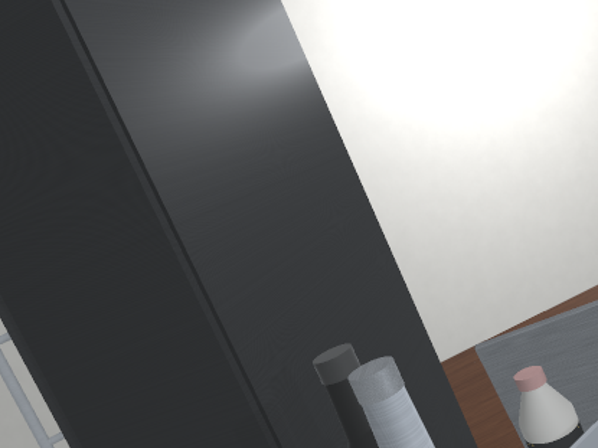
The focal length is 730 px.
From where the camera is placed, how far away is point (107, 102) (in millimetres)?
532

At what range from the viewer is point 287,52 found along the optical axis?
850 mm

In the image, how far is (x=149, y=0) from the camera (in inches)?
24.66

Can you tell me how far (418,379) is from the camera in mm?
832

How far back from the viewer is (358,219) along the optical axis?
2.792 ft

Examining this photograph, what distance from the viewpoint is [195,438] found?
22.16 inches

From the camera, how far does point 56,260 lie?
22.47 inches

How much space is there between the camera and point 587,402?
2.543 ft
